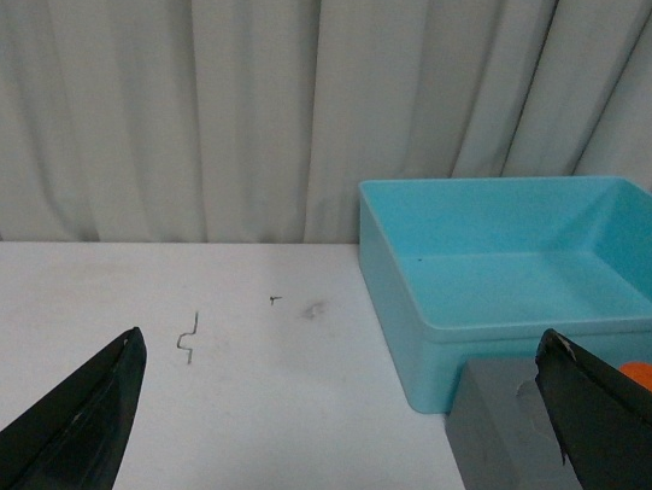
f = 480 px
On the wrist cam picture, the gray square-recess cube is away from where the fingers aim, vertically, by 18.0 centimetres down.
For alignment with the gray square-recess cube, the direction of travel is right.
Looking down the gripper's axis, the fingertips are behind the gray square-recess cube by 10.5 centimetres.
